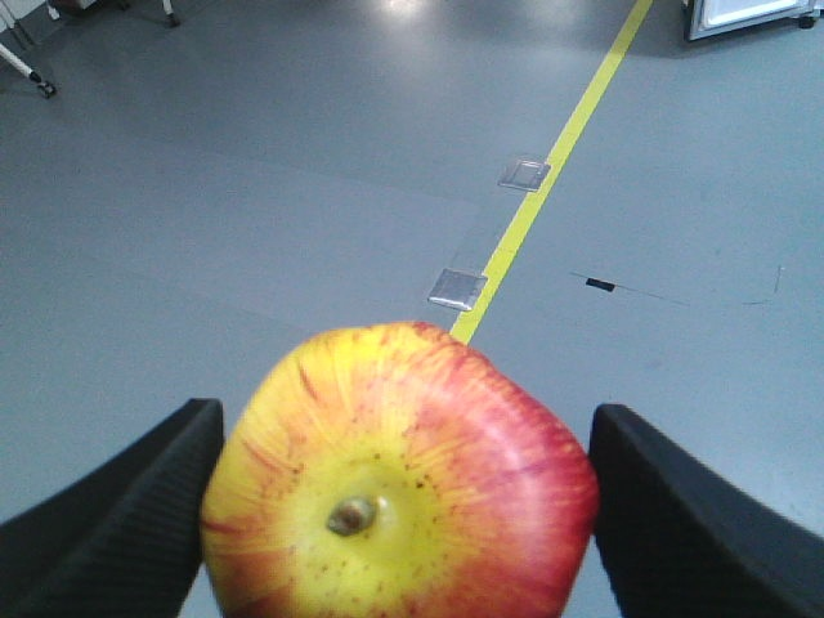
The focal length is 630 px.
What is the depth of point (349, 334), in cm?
12.4
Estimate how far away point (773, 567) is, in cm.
7.5
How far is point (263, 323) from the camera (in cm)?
163.4
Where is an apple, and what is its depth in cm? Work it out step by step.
Position in the image: (393, 482)
Opposite edges: (215, 469), (591, 469)
Size in the image = 591 - 215 = 376 px
True size ≈ 6.7 cm
Depth = focal length * true size / size in the image = 630 * 6.7 / 376 = 11.2 cm
